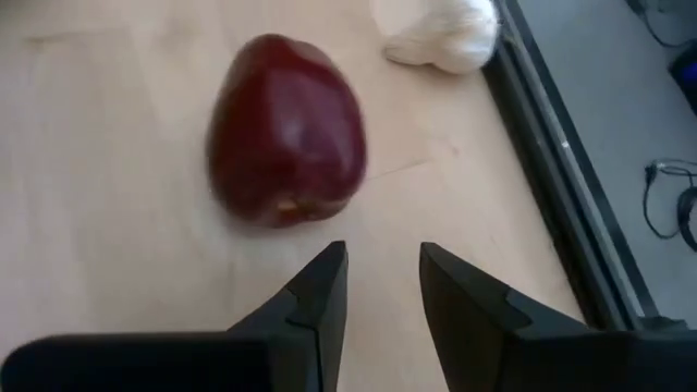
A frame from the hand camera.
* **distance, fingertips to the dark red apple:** 56 mm
